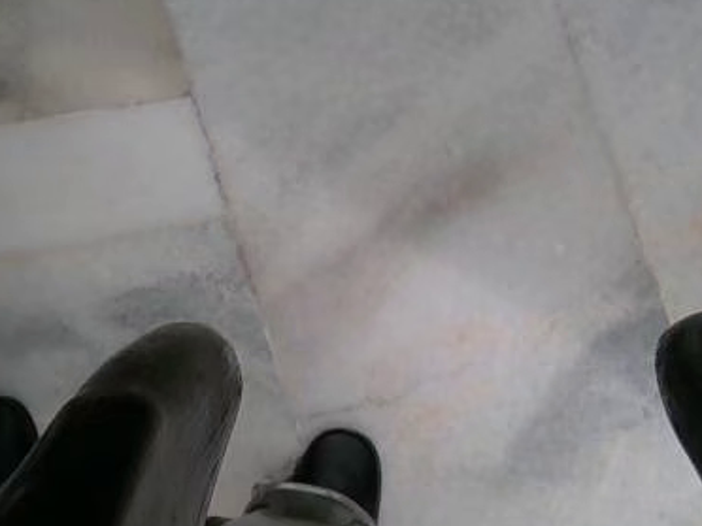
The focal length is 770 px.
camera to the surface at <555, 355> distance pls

62.9 cm

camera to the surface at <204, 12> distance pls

67.4 cm

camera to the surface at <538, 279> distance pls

63.7 cm

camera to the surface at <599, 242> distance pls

63.9 cm

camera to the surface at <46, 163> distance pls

66.7 cm

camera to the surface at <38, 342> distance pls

64.9 cm

